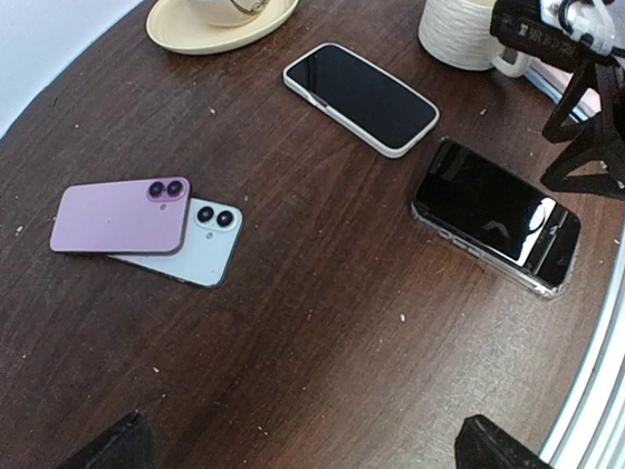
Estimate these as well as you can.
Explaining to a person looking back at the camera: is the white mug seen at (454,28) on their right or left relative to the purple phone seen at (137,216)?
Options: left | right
left
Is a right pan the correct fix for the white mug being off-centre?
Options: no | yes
yes
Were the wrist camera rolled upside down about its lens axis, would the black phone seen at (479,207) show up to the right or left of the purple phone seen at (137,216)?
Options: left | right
left
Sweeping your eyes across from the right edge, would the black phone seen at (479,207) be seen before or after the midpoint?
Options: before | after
before
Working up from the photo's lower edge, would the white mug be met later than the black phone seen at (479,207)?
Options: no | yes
yes
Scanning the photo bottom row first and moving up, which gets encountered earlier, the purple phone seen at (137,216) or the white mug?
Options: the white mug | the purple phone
the purple phone
